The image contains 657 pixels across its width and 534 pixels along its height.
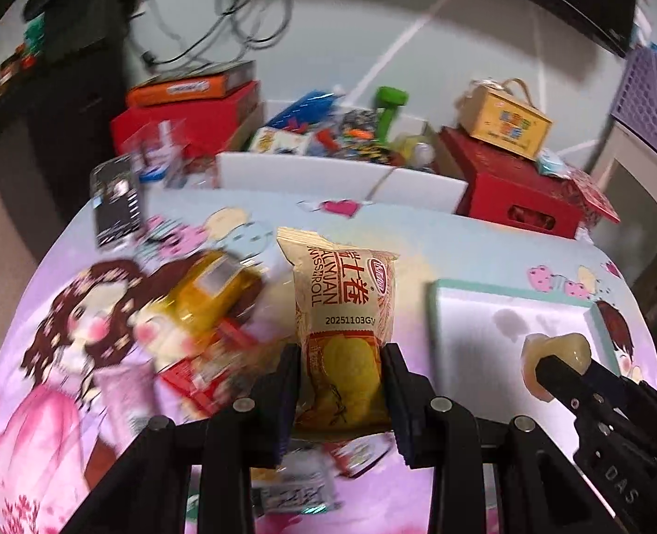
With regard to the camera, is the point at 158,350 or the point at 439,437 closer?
the point at 439,437

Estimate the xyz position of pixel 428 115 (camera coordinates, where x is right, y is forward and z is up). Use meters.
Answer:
(0.247, 0.618, 0.385)

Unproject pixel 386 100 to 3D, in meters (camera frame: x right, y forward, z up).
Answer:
(0.127, 0.555, 0.374)

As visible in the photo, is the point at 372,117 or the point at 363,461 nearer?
the point at 363,461

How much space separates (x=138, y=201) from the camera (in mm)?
335

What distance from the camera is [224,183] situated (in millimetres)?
443

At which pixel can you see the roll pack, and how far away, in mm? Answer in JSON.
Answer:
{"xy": [342, 327], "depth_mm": 104}

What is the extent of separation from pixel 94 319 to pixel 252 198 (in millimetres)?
266

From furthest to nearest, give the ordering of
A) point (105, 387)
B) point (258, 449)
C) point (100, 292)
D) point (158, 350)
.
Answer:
1. point (100, 292)
2. point (158, 350)
3. point (105, 387)
4. point (258, 449)

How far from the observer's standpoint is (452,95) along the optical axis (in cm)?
56.7

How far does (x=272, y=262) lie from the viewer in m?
0.316

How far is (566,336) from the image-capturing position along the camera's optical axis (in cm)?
12.0

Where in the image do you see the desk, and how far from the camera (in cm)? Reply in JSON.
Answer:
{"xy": [386, 522], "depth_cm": 15.2}

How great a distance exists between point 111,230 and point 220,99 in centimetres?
32.3

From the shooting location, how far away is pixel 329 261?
119 mm

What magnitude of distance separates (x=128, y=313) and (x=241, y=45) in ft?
2.074

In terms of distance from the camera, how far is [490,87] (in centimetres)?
47.5

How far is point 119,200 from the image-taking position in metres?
0.325

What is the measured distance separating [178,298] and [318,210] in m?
0.224
